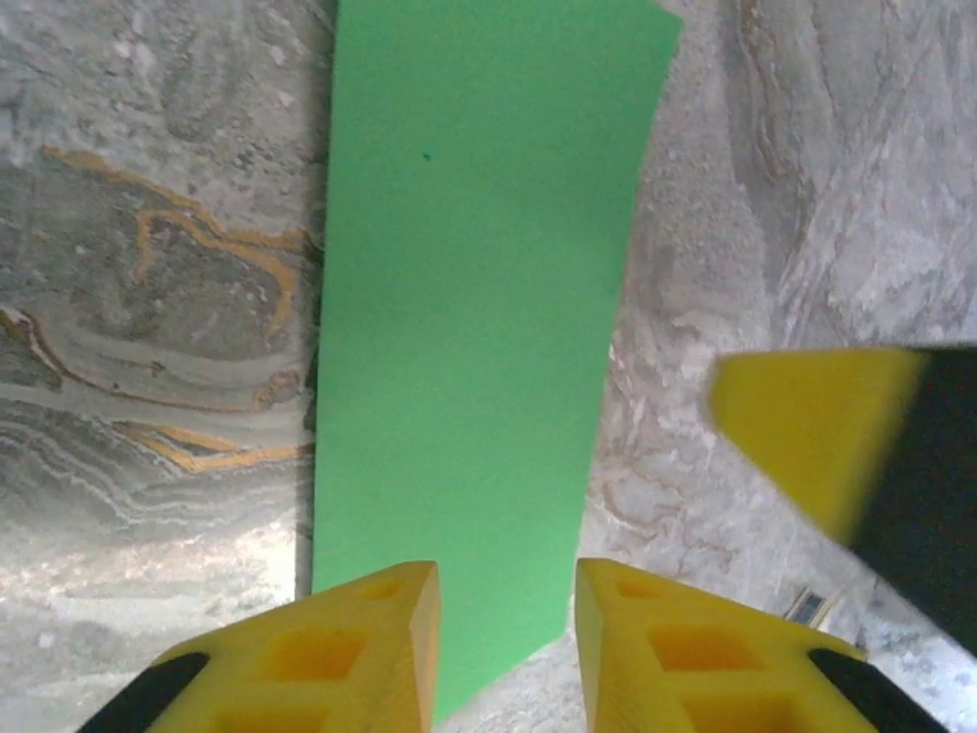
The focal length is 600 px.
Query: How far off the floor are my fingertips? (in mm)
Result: 55 mm
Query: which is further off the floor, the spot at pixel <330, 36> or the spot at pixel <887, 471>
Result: the spot at pixel <887, 471>
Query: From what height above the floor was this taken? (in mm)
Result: 111 mm
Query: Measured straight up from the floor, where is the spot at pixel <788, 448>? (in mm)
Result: 70 mm
